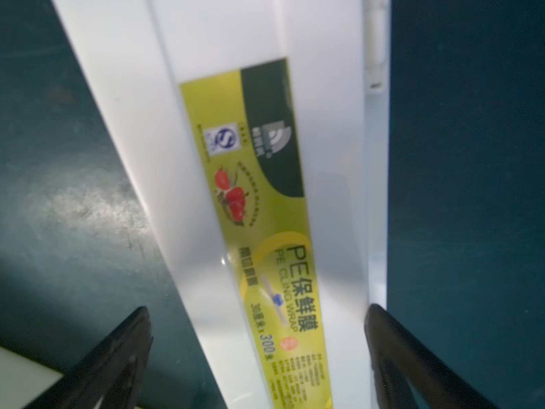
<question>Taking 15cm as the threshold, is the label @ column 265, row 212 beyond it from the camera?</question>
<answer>nope</answer>
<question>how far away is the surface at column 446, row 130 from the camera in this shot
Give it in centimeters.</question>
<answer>10.9</answer>
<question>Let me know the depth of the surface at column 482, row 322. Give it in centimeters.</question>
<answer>16.4</answer>
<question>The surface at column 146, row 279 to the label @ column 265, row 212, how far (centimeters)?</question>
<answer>8.5</answer>
